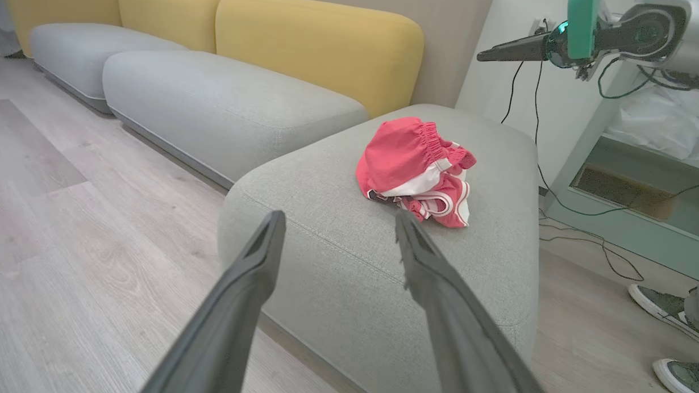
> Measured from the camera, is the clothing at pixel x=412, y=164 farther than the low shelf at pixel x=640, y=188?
No
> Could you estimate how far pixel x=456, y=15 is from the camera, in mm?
1123 millimeters or so.
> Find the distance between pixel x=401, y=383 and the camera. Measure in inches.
I'd estimate 16.0 inches.
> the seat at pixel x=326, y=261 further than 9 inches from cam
Yes
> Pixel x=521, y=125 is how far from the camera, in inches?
51.3 inches.
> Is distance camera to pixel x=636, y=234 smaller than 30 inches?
No
